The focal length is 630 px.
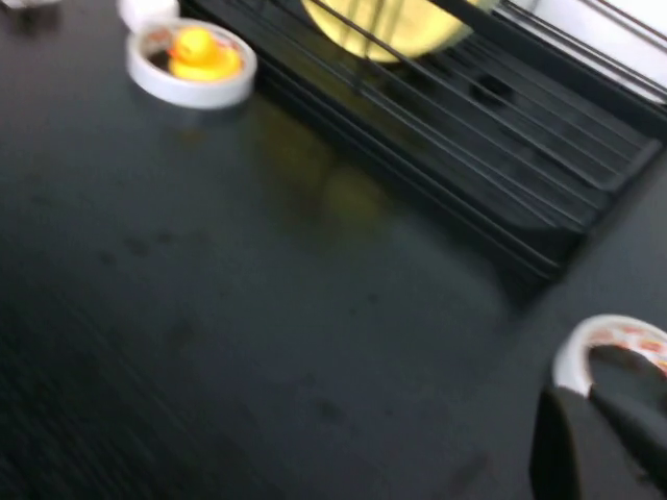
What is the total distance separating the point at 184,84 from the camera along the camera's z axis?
0.448 metres

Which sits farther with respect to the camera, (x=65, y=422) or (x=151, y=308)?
(x=151, y=308)

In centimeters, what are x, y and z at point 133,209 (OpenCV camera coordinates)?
(-11.7, -3.2, 37.5)

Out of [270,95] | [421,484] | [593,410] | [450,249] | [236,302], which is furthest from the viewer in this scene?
[270,95]

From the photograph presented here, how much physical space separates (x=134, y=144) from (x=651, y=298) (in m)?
0.365

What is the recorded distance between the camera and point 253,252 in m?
0.375

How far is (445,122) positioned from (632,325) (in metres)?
0.209

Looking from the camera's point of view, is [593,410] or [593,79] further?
[593,79]

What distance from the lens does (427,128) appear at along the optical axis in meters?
0.458

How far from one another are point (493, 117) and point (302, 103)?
15.1cm

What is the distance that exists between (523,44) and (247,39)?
0.236 m

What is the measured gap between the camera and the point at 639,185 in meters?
0.525

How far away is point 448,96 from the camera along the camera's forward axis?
530mm

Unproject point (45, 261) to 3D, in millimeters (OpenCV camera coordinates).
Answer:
(-150, -1, 334)

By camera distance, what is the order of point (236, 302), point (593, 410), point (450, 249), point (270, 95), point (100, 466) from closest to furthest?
point (593, 410) → point (100, 466) → point (236, 302) → point (450, 249) → point (270, 95)

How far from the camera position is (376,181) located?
452 millimetres

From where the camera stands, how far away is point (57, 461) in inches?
10.51

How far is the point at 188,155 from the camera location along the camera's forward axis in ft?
1.382

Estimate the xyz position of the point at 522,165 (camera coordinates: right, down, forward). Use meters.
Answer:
(0.146, -0.075, 0.485)

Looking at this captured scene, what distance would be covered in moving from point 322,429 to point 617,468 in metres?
0.230

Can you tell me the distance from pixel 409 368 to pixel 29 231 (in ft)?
0.717

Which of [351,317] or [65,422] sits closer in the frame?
[65,422]

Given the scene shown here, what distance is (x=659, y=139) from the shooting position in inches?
13.65
